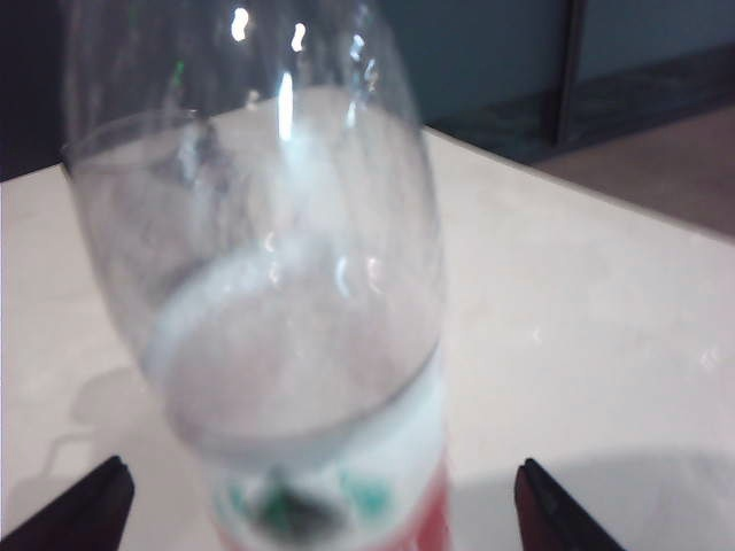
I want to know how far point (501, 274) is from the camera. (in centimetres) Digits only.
32.8
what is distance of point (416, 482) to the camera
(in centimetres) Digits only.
22.3
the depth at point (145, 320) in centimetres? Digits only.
32.6
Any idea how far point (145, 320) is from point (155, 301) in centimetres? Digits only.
1.8
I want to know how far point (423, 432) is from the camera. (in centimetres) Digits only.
24.2
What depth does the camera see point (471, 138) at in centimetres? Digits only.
172.0
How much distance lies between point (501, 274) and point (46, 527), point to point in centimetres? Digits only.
28.6
